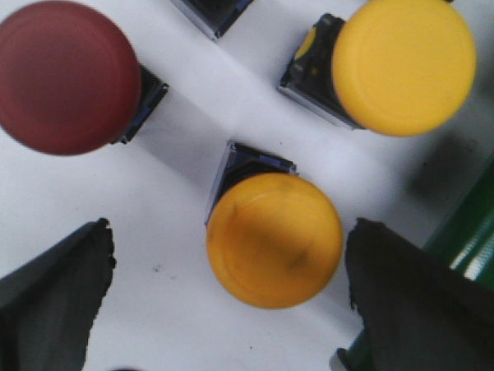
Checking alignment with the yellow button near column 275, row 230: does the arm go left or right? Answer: right
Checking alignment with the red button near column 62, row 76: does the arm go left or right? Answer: left
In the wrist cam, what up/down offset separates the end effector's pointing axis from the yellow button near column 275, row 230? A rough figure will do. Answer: 13 mm up
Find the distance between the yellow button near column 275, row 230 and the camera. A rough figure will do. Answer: 112 mm
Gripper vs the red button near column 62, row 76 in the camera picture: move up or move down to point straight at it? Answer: up
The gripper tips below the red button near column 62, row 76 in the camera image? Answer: yes
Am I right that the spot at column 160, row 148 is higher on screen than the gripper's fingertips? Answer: yes
